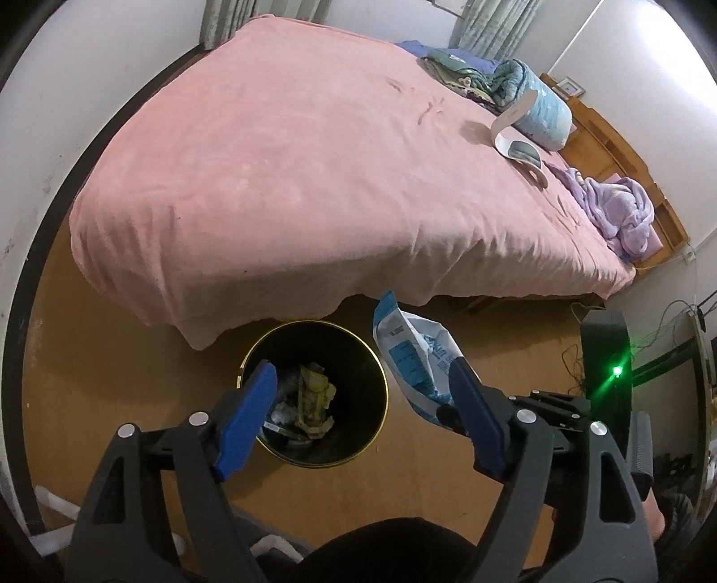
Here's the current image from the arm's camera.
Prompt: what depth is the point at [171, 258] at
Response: Looks like 286 mm.

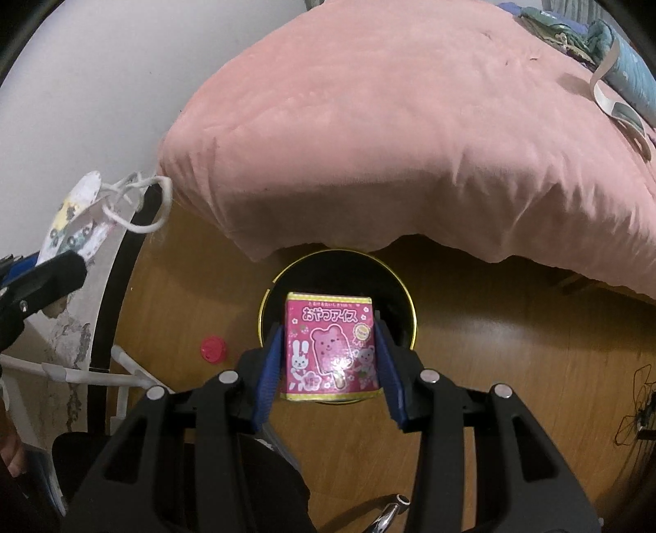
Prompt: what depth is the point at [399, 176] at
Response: Looks like 257 mm.

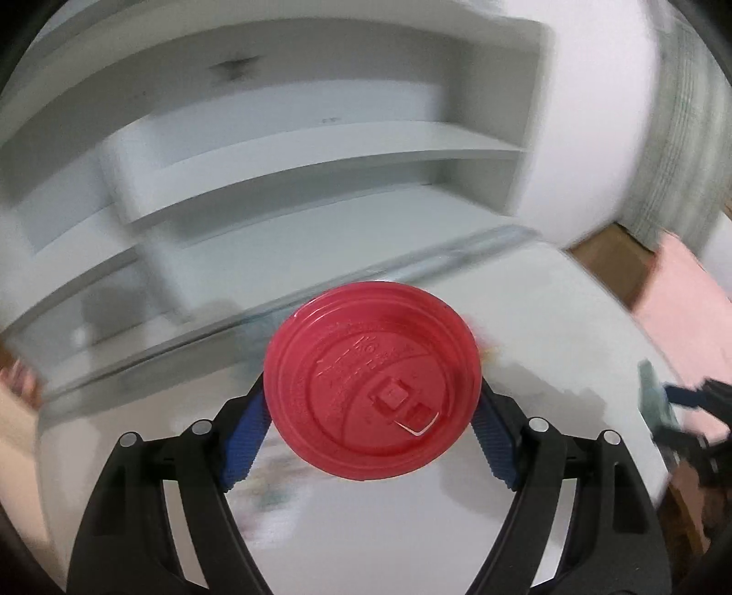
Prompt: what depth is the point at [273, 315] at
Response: Looks like 266 mm.

